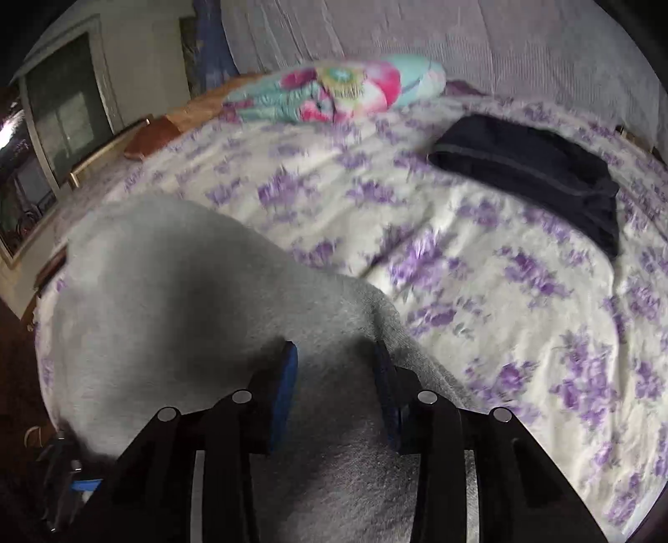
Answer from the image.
As for the surface at (x=522, y=410) and the surface at (x=237, y=216), the farther away is the surface at (x=237, y=216).
Between the surface at (x=338, y=350) and the surface at (x=169, y=156), the more distant from the lens is the surface at (x=169, y=156).
The distance from the camera to the surface at (x=540, y=332) is 118 millimeters.
The depth of the surface at (x=382, y=77) is 341 millimeters.
The surface at (x=281, y=496) lies at roughly 72 millimeters from the camera.
Straight-line distance, the surface at (x=522, y=410) to the surface at (x=540, y=332): 52 millimeters.
